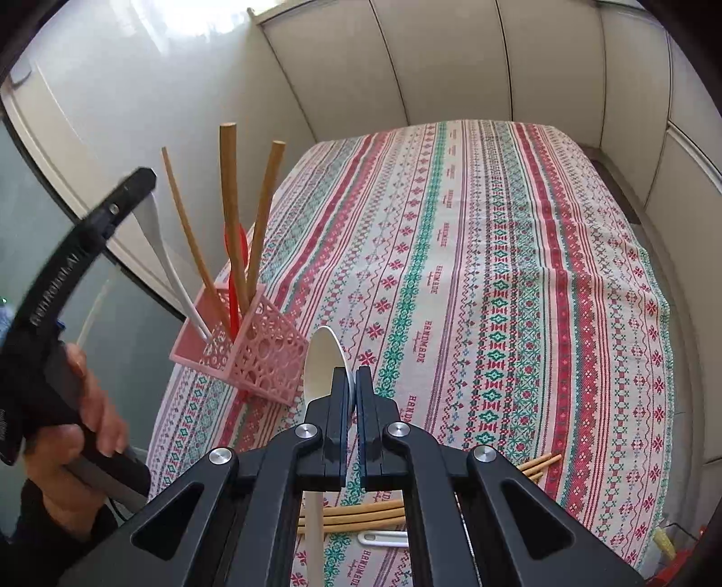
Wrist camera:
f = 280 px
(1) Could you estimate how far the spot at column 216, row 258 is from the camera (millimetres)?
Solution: The image puts the spot at column 216, row 258 at a depth of 649mm.
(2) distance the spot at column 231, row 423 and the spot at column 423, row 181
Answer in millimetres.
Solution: As the crow flies, the spot at column 231, row 423 to the spot at column 423, row 181 is 413mm.
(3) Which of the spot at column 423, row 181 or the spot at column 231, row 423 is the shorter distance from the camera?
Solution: Of the spot at column 423, row 181 and the spot at column 231, row 423, nearest the camera position is the spot at column 231, row 423.
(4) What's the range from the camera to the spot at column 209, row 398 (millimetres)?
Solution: Measured from the camera, the spot at column 209, row 398 is 286mm away.
